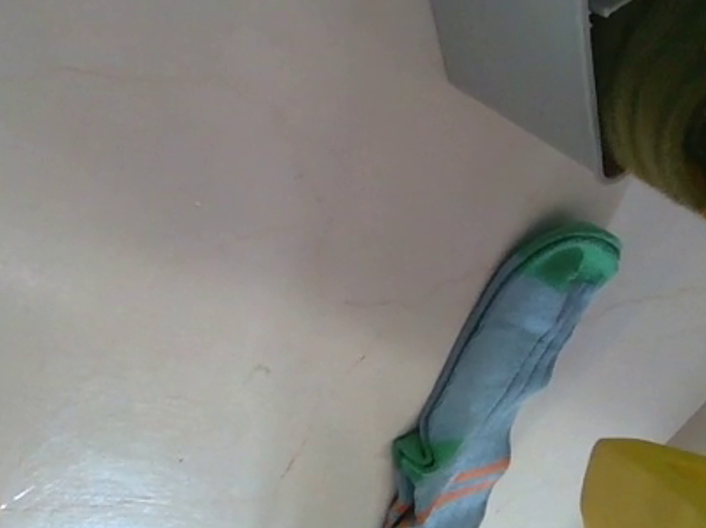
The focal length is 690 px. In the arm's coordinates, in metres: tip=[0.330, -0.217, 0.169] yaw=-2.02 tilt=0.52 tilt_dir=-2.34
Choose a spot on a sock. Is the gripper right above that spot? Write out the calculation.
Sock: at (452, 458)
Going straight down, the gripper lands at: (39, 88)
Offset right in the picture ≈ 0.179 m
Offset up in the picture ≈ -0.268 m
Picture right, in the arm's axes = (cos(yaw), sin(yaw)) = (cos(-2.02), sin(-2.02)) = (-0.434, -0.901)
Picture up, in the arm's axes = (-sin(yaw), cos(yaw)) = (0.901, -0.434)
Move = offset right × picture right + offset up × picture up = 0.179 × (-0.434, -0.901) + (-0.268) × (0.901, -0.434) = (-0.319, -0.045) m
New position = tip + move = (0.330, -0.217) + (-0.319, -0.045) = (0.011, -0.262) m
Distance to move = √((-0.319)² + (-0.045)²) = 0.322 m
Lined up (within 0.02 m)? 0.322 ≥ 0.02, so no
